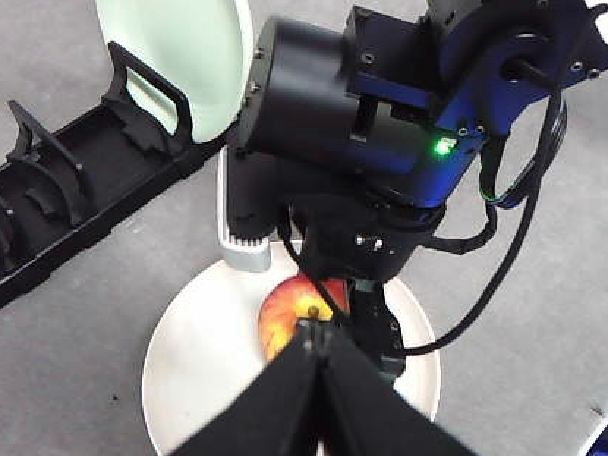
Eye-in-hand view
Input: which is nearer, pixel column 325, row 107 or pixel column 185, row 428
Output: pixel column 325, row 107
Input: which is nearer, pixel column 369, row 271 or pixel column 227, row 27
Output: pixel column 369, row 271
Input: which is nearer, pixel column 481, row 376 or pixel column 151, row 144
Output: pixel column 481, row 376
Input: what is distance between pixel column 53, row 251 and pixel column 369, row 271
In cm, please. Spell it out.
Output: thirty centimetres
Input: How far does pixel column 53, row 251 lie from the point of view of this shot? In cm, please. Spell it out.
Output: fifty-three centimetres
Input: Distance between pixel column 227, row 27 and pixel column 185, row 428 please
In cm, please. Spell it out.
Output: thirty centimetres
